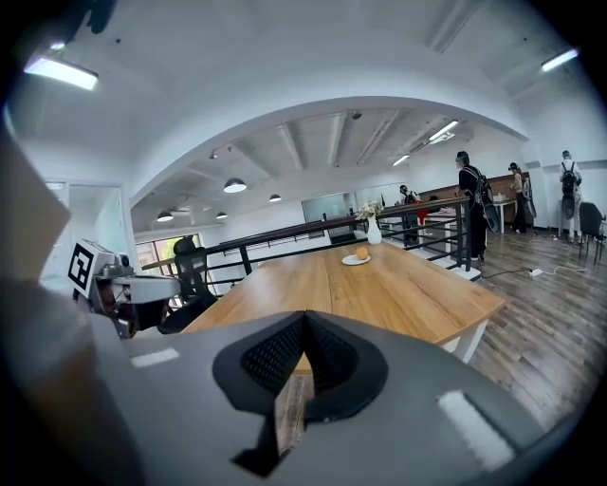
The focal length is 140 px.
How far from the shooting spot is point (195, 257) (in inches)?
48.40

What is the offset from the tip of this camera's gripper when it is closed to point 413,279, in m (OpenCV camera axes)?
(0.403, 0.094, 0.331)

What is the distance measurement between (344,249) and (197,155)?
6.719 feet

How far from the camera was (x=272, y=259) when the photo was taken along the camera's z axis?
1236 millimetres

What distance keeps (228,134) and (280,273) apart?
1593 millimetres

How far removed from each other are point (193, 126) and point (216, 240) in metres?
7.085

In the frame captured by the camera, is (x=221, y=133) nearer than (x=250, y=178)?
Yes

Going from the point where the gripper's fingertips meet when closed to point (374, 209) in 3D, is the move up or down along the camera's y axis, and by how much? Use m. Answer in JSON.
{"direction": "up", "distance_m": 0.260}

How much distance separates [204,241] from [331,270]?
8.472 metres

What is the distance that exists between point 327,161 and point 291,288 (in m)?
6.890

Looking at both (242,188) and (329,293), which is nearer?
(329,293)

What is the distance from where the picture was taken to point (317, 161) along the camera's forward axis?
6097 millimetres

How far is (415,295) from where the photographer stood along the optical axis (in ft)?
1.156

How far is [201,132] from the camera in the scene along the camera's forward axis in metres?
1.203

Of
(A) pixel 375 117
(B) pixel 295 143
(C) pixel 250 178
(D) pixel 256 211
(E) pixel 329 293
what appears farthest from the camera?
(D) pixel 256 211

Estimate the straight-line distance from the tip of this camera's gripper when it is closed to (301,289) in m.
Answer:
0.501

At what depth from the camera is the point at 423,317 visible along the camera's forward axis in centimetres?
26.7

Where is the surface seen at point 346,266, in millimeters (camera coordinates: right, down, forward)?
(224, 142, 731)

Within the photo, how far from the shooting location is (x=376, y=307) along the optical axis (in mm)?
369

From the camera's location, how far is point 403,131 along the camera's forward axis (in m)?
3.468

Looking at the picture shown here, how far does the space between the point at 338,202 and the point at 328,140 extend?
9.895 feet

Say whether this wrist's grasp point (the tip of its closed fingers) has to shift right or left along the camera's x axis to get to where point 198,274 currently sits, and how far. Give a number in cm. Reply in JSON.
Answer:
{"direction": "left", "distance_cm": 104.6}

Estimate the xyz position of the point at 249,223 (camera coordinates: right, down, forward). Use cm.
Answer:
(-278.6, -80.9, 704.3)

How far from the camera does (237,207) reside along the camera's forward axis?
696.0 centimetres

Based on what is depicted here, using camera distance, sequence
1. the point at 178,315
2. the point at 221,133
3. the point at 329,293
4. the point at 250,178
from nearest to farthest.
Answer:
the point at 329,293
the point at 178,315
the point at 221,133
the point at 250,178

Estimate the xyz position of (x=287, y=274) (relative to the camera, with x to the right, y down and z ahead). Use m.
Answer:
(-0.093, 0.202, 0.795)

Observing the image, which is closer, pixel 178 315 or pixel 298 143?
pixel 178 315
